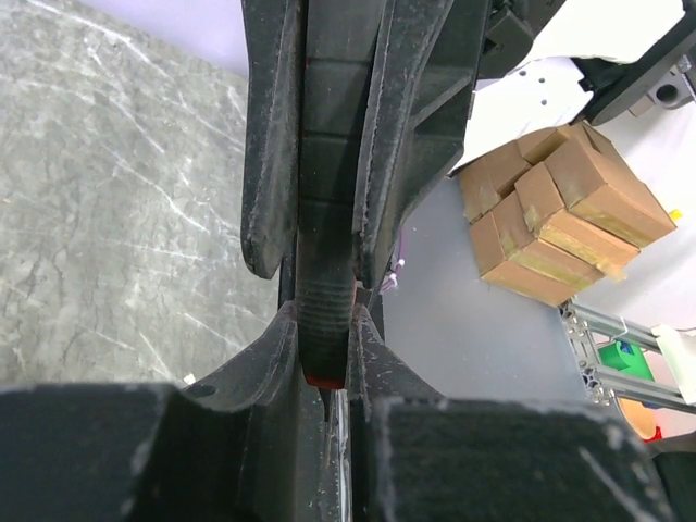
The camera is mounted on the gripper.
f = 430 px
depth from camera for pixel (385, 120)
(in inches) The camera is 3.3 in from pixel (385, 120).
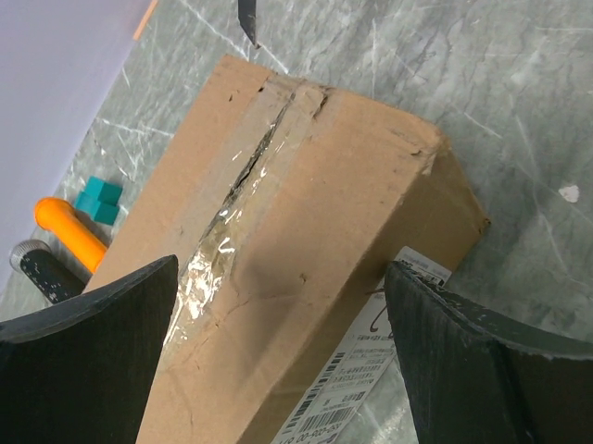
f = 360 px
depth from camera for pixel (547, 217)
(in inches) The camera is 7.6 in from pixel (547, 217).
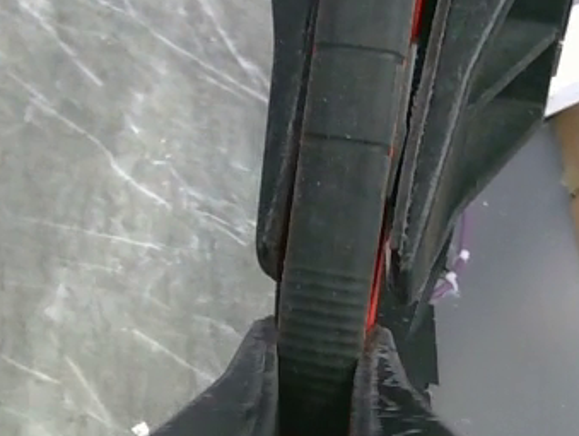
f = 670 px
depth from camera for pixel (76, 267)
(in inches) The camera is 15.6 in from pixel (76, 267).
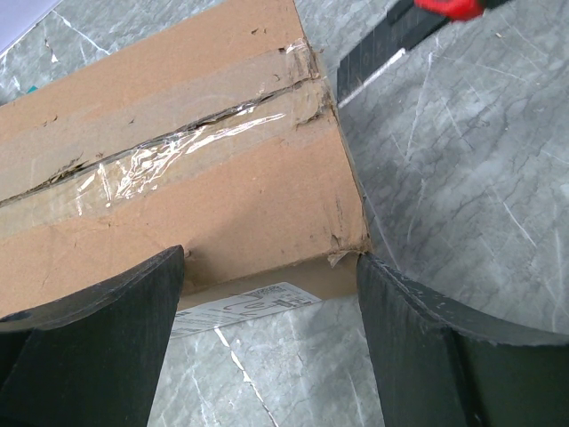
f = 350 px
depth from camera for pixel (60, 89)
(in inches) The camera is 8.7 in from pixel (60, 89).
